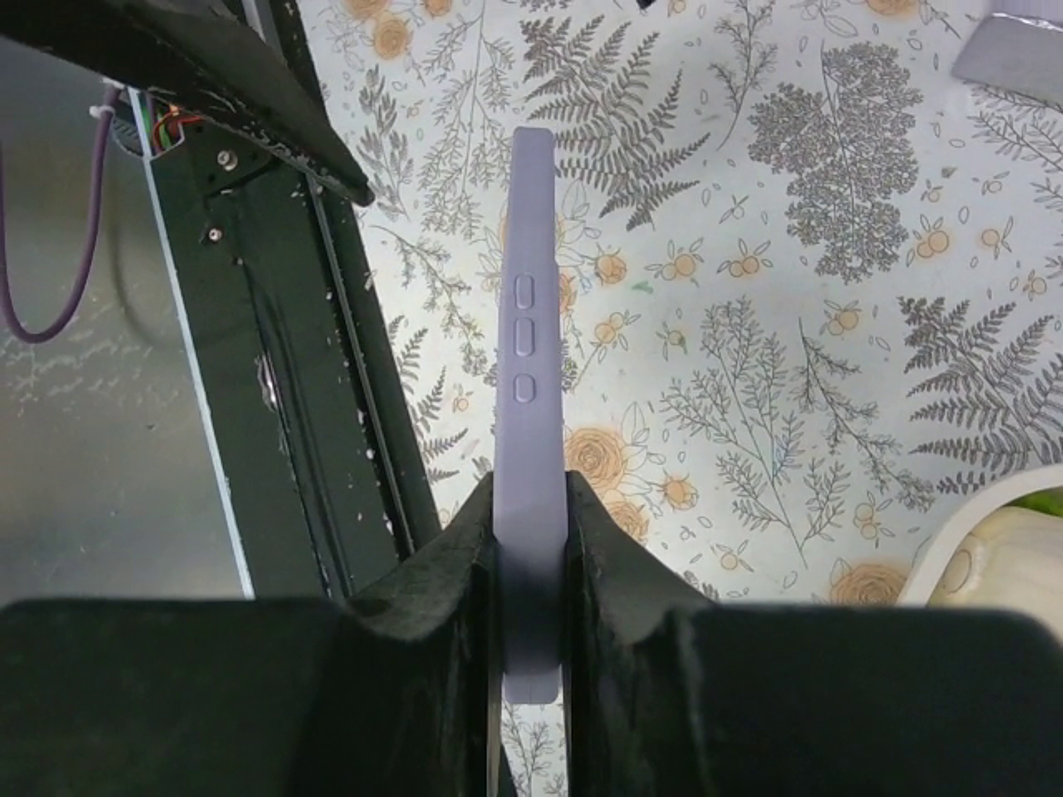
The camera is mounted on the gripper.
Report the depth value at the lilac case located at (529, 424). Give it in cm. 11.6
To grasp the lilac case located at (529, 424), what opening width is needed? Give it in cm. 1.2
